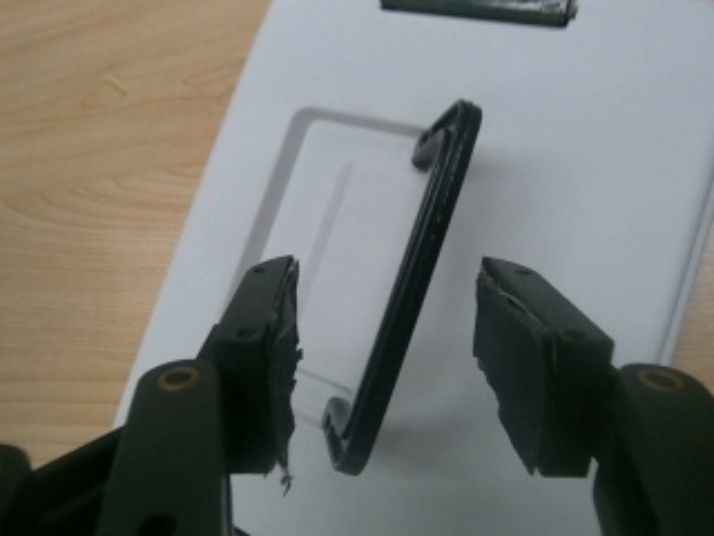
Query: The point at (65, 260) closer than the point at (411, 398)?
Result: no
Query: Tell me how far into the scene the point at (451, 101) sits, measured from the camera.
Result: 0.17 metres
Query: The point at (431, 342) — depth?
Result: 0.16 metres
